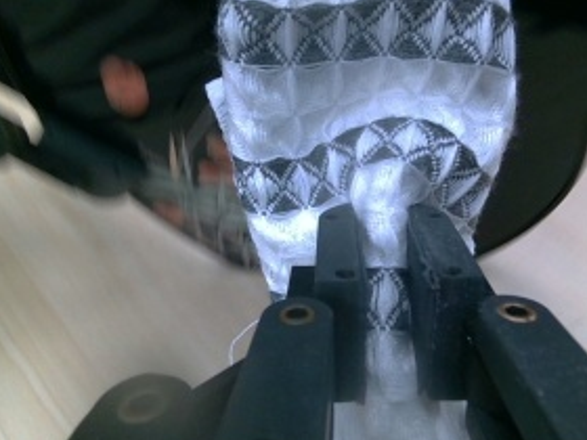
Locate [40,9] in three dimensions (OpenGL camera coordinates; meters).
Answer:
(-0.073, 0.062, -0.140)

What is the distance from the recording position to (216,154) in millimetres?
177

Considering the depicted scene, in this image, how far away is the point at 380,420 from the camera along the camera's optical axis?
8.8cm

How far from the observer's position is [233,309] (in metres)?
0.233

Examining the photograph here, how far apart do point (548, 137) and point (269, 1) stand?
11.7 cm

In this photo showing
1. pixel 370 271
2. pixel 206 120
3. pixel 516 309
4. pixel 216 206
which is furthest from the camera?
pixel 216 206

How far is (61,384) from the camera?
228mm

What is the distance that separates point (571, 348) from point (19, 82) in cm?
17.7

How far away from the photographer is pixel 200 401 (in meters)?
0.063

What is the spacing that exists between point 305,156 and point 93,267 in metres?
0.192

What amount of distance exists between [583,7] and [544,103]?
3.2cm

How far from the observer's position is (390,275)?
93 mm

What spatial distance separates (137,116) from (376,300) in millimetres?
117

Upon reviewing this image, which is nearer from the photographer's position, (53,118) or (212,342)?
(53,118)

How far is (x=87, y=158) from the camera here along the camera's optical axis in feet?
0.575

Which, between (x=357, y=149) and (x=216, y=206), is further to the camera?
(x=216, y=206)

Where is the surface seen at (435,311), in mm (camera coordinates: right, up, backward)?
(24, -15, -74)

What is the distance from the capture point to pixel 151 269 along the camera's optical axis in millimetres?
250

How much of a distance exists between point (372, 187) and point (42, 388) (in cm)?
20.7

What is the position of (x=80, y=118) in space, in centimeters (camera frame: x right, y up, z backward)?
(-7.6, 3.7, -17.1)

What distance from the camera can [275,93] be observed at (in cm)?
9.5

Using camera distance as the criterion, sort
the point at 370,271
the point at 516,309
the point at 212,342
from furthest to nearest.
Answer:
the point at 212,342, the point at 370,271, the point at 516,309

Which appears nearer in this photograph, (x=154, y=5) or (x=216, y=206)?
(x=154, y=5)
